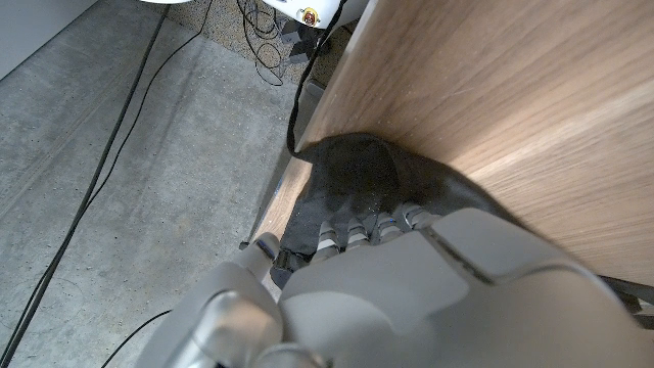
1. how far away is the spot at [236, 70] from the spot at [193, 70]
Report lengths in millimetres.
Approx. 175 millimeters.
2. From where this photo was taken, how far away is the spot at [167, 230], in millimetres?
Approx. 728 millimeters.
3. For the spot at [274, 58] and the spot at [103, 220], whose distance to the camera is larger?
The spot at [274, 58].
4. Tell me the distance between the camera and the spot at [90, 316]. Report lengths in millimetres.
Approx. 601 millimeters.
